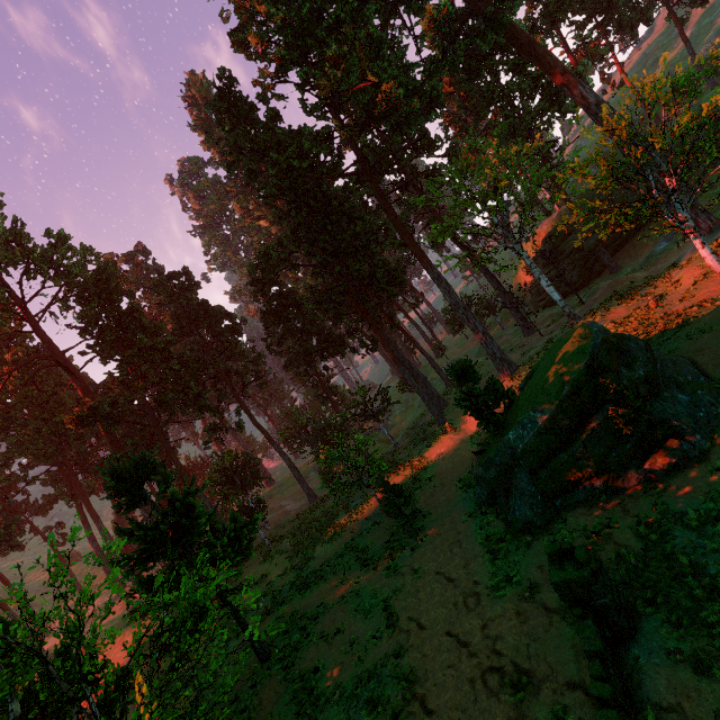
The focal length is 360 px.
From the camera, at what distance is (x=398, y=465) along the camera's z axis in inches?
1144

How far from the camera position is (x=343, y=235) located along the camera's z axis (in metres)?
28.8

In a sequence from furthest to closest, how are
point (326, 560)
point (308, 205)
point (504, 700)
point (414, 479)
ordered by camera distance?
point (308, 205), point (414, 479), point (326, 560), point (504, 700)

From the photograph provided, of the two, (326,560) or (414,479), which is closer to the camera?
(326,560)

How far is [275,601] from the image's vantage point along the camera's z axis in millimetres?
21234

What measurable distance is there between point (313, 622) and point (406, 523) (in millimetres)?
6382

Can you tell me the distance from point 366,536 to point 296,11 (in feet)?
115

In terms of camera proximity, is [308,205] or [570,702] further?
[308,205]

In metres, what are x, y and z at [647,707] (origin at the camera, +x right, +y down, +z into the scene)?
(5.99, 7.23, 7.50)

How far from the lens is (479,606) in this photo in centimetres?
1269

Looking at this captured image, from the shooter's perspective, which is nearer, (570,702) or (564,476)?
(570,702)

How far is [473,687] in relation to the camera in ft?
33.8

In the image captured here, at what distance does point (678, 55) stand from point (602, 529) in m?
76.5

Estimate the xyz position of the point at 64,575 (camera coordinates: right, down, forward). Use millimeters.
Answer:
(-6037, 4404, 7359)

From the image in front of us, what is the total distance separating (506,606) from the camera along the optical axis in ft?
39.6

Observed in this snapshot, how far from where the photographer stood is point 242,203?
6531cm

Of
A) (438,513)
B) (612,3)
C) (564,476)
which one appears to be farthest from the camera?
(612,3)

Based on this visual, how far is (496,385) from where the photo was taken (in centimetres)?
1581

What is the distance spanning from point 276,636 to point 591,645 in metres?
14.9

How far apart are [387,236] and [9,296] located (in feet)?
125

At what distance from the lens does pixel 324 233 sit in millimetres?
30812

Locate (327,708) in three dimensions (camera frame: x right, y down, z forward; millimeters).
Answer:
(-1127, 12241, 12656)

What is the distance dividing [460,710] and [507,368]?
22557 mm
